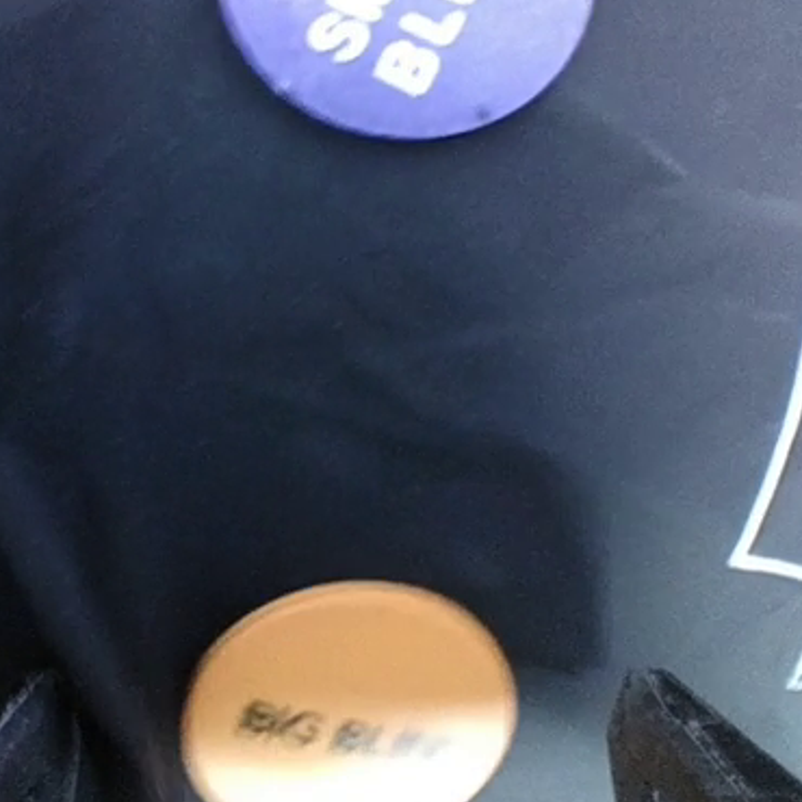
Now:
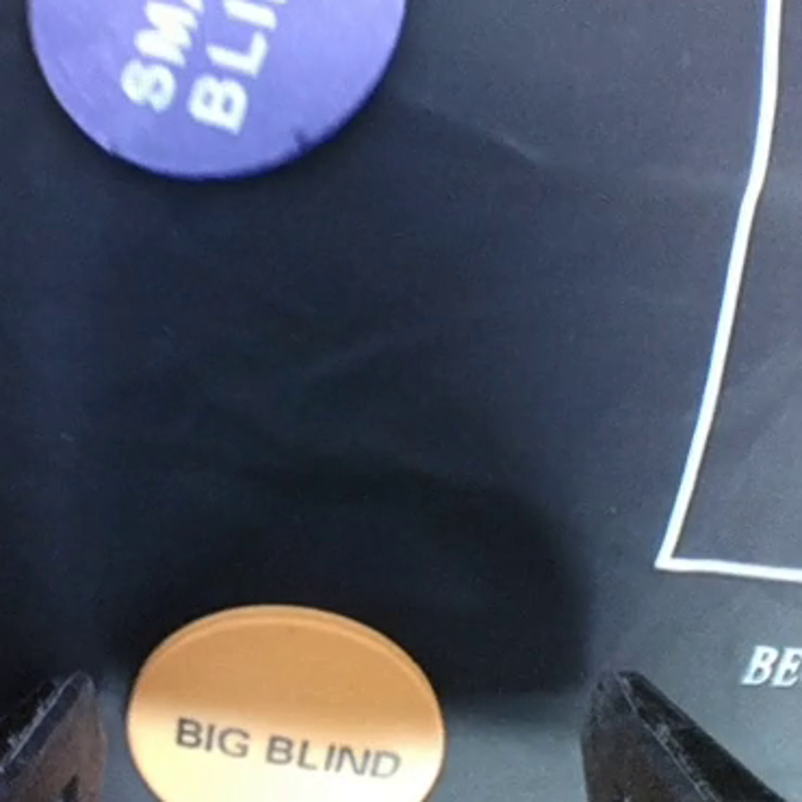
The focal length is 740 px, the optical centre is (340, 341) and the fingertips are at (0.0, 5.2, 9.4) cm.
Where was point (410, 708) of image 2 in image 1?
[486, 692]
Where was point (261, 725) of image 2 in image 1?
[337, 708]
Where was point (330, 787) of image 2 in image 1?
[395, 775]
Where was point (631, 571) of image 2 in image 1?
[707, 566]
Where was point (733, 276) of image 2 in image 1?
out of view
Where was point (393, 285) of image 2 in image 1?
[539, 267]
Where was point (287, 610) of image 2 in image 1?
[387, 587]
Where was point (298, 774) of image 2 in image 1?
[365, 762]
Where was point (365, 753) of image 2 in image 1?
[435, 739]
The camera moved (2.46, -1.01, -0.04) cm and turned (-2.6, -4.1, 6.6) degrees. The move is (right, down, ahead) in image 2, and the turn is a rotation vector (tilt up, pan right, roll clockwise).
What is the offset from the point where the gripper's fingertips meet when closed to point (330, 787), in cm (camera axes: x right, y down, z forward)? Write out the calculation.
In image 1: (395, 775)
Lens distortion: too large to triangulate
Estimated depth ≈ 9.6 cm
Right of the camera ≈ -0.2 cm
Down from the camera ≈ 6.6 cm
From the fingertips = (right, down, depth) − fingertips = (-0.2, 6.6, 9.6) − (0.0, 5.2, 9.4) = (-0.2, 1.4, 0.2) cm
Is that point where the fingertips would close? maybe
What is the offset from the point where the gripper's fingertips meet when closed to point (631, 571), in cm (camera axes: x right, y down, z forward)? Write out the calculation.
In image 1: (707, 566)
Lens distortion: too large to triangulate
Estimated depth ≈ 9.6 cm
Right of the camera ≈ 4.1 cm
Down from the camera ≈ 3.3 cm
From the fingertips = (right, down, depth) − fingertips = (4.1, 3.3, 9.6) − (0.0, 5.2, 9.4) = (4.1, -1.9, 0.2) cm
Is that point where the fingertips would close? maybe
